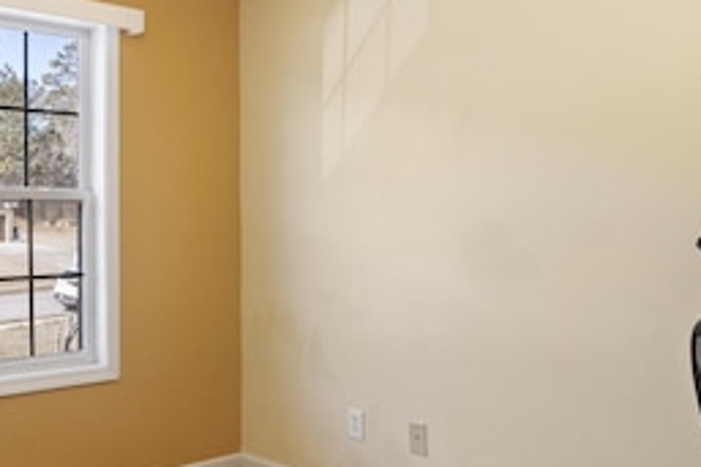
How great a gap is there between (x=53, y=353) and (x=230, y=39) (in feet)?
5.78

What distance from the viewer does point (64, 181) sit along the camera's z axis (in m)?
3.70

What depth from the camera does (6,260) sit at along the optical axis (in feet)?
11.4

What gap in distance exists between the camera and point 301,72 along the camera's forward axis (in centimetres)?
403

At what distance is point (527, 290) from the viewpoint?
10.8 feet

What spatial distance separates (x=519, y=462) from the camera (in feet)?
10.9

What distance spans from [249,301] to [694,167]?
2.14 m

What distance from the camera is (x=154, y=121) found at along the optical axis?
12.7ft

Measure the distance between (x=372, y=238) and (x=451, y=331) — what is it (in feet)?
1.75

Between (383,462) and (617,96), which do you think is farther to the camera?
(383,462)

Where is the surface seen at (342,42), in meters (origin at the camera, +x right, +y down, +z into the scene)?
(-0.06, -0.85, 3.86)

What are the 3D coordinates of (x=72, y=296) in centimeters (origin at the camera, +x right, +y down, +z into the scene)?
(-126, 29, 375)

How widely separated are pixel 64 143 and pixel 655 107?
92.3 inches

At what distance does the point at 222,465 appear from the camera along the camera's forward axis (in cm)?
422

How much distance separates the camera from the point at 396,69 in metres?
3.67

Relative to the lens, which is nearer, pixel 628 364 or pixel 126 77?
pixel 628 364

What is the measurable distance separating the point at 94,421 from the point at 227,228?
45.5 inches

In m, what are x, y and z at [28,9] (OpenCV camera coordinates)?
(-1.32, -0.92, 3.33)

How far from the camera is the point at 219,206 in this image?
4207 mm

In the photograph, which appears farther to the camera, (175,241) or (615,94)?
(175,241)

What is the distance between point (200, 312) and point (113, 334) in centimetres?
51
